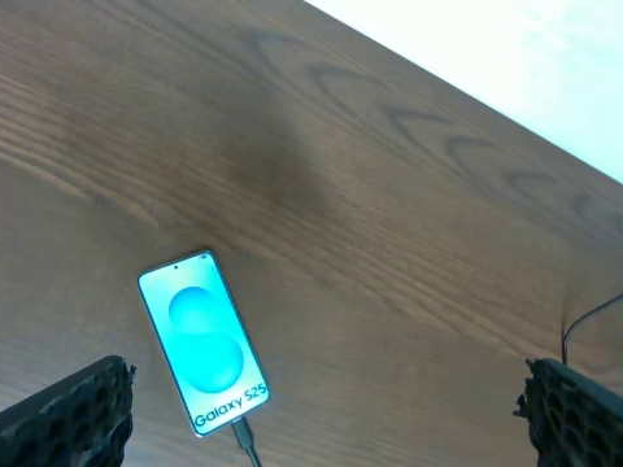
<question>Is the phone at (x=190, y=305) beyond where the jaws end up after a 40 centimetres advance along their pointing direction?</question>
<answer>No.</answer>
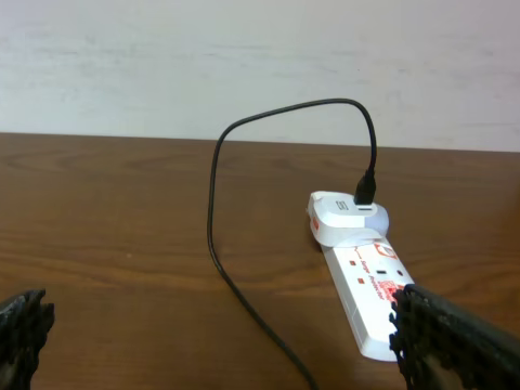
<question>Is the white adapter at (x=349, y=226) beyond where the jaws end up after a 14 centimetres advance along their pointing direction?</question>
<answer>Yes.</answer>
